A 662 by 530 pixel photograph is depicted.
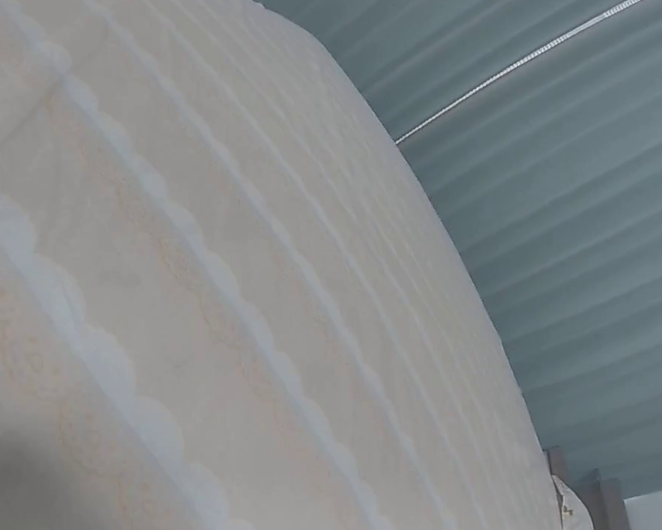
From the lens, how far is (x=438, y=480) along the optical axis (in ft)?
0.94

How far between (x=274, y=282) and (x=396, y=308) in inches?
7.18

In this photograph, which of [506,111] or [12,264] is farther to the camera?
[506,111]

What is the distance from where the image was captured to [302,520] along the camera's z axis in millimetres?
143

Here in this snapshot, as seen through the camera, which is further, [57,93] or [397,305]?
[397,305]

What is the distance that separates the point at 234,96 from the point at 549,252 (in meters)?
1.26

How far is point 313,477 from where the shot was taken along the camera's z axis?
16.2 centimetres

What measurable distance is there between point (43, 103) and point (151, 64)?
113 mm

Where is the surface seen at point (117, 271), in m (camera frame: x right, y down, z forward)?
(-0.076, -0.001, 0.128)

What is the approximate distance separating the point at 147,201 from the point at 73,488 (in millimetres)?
123

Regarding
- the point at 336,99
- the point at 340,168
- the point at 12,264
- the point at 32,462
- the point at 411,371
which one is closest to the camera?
the point at 32,462

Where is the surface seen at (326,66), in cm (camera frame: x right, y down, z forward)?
(0.8, -43.2, 85.2)

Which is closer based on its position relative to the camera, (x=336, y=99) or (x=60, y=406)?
(x=60, y=406)

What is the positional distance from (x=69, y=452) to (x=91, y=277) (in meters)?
0.06

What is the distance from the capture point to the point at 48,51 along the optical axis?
16.0 cm

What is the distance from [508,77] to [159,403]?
1.40 m

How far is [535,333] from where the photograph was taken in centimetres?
135.8

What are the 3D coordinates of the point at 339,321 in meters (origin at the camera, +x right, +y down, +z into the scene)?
(0.006, 0.036, 0.256)

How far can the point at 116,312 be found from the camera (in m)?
0.12

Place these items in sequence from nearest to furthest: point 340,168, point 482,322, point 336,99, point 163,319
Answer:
point 163,319 → point 340,168 → point 336,99 → point 482,322

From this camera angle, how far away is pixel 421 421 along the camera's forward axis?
0.995 ft

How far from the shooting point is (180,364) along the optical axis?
13.1 centimetres

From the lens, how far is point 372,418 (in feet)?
0.77
